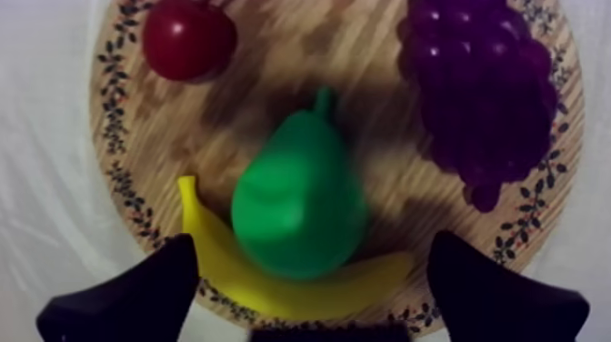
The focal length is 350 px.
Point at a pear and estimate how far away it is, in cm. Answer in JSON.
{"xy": [297, 206], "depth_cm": 15.6}
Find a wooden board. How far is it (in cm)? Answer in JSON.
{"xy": [175, 128], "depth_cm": 22.3}
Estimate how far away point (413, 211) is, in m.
0.21
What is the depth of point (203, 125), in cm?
21.9
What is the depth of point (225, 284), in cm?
20.7
